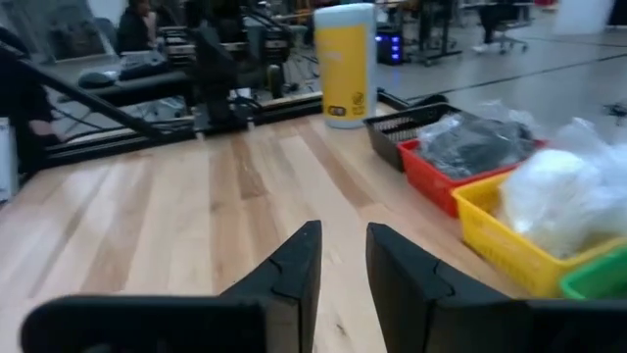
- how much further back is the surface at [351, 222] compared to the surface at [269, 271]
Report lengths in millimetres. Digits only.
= 308
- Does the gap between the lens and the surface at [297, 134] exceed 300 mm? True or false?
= True
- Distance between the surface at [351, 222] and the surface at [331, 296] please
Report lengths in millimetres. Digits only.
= 109
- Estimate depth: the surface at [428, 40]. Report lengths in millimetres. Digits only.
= 4949
